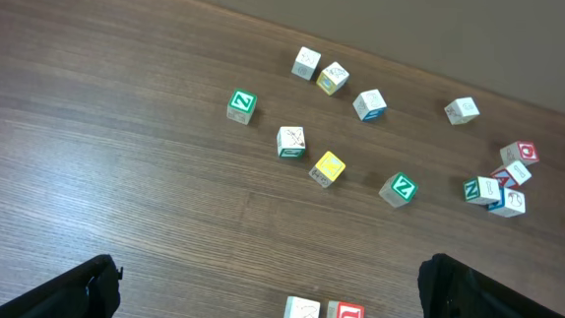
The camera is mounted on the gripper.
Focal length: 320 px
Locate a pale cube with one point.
x=301, y=314
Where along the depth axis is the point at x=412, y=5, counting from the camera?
44.3 centimetres.
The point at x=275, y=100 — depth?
Somewhere near 45.7 centimetres.
